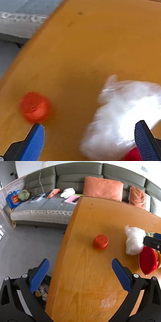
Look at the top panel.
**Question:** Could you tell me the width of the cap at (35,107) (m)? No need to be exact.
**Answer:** 0.04 m

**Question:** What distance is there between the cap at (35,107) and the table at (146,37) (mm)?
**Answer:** 205 mm

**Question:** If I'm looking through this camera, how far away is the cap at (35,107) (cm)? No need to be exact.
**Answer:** 21 cm

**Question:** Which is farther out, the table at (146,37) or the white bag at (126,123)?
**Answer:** The table

